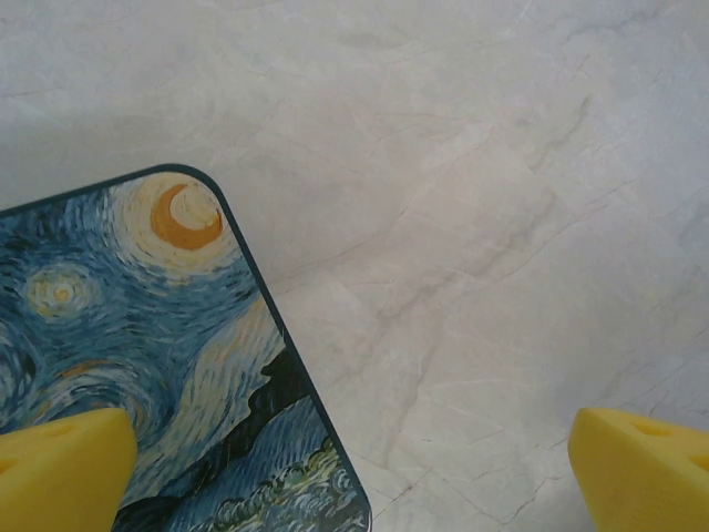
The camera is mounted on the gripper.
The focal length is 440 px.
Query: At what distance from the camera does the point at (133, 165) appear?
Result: 197mm
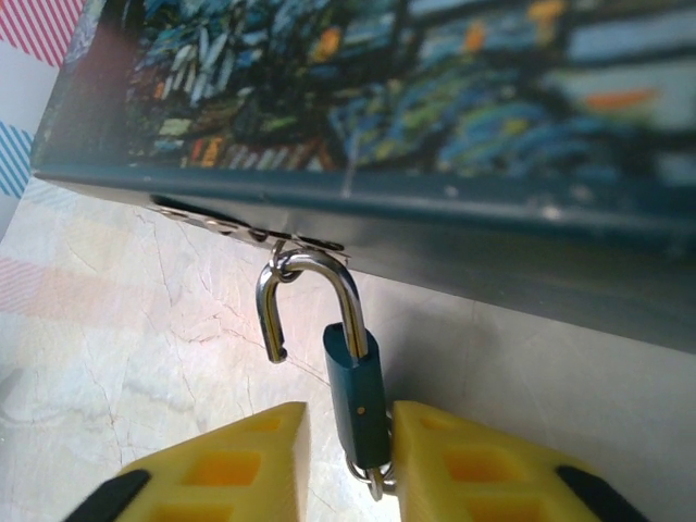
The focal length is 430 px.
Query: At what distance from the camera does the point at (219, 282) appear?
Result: 176mm
